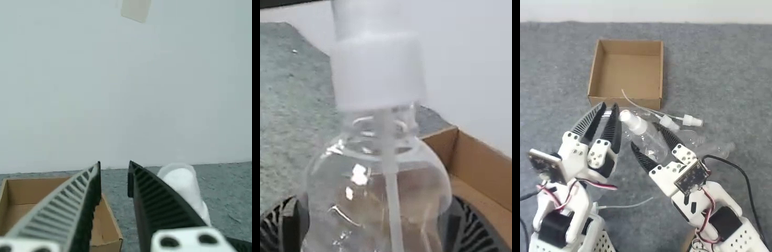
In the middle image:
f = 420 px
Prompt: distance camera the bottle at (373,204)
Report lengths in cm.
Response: 12.2 centimeters

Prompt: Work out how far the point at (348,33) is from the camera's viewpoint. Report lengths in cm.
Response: 10.2 centimeters

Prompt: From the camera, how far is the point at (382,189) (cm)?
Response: 11.9 centimeters

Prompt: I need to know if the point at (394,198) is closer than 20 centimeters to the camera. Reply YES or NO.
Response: YES

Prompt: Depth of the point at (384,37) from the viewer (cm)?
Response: 10.2 centimeters

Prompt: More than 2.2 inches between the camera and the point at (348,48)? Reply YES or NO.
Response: YES

